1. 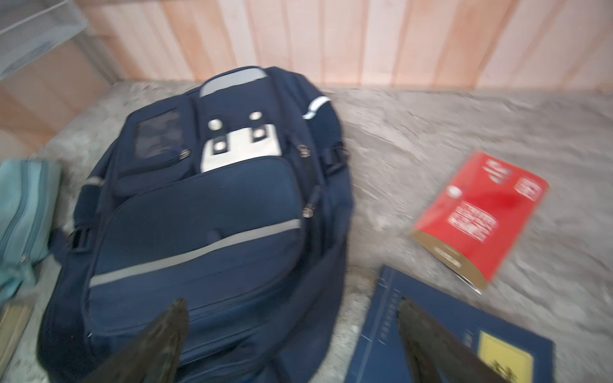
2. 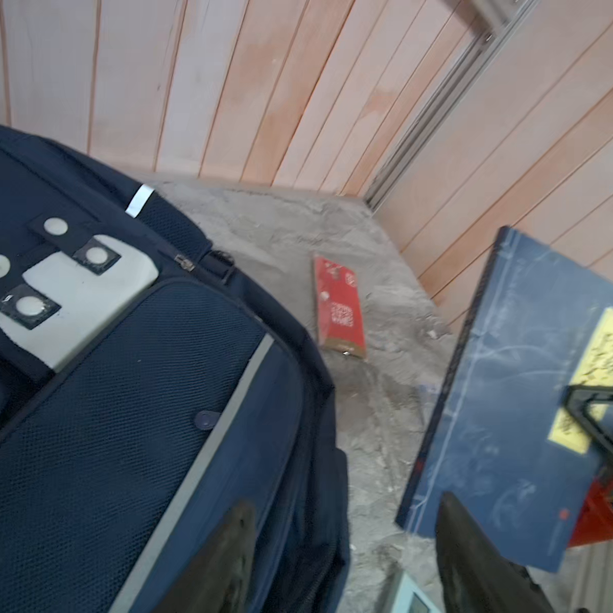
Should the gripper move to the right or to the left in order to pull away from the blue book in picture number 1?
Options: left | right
left
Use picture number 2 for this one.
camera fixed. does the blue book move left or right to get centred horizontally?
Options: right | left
left
